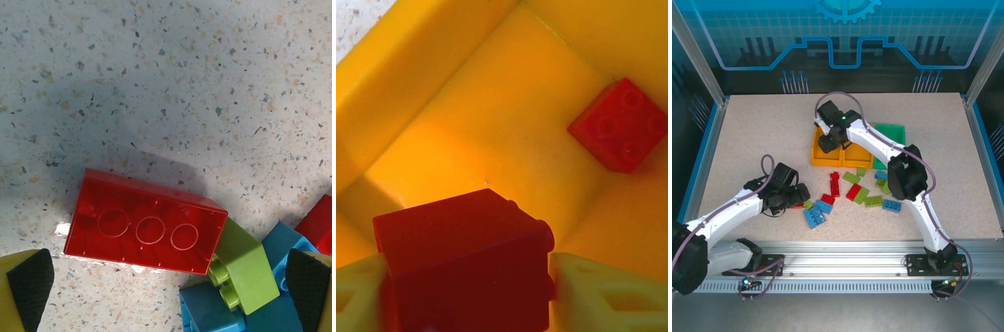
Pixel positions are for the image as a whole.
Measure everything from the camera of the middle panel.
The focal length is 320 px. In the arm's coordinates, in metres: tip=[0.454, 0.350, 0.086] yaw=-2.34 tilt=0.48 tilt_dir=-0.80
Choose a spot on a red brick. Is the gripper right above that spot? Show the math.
Red brick: pixel (462, 270)
Going straight down, the gripper lands at: (475, 268)
Error right in the image ≈ -0.003 m
Error up in the image ≈ 0.005 m
Image right, in the arm's axes = (cos(yaw), sin(yaw)) = (cos(-2.34), sin(-2.34)) = (-0.696, -0.718)
Image up, in the arm's axes = (-sin(yaw), cos(yaw)) = (0.718, -0.696)
Move = error right × image right + error up × image up = -0.003 × (-0.696, -0.718) + 0.005 × (0.718, -0.696) = (0.006, -0.001) m
Goal = tip + move = (0.454, 0.350) + (0.006, -0.001) = (0.460, 0.349) m
Length of the move = √(0.006² + (-0.001)²) = 0.006 m
Lined up (within 0.02 m)? 0.006 < 0.02, so yes
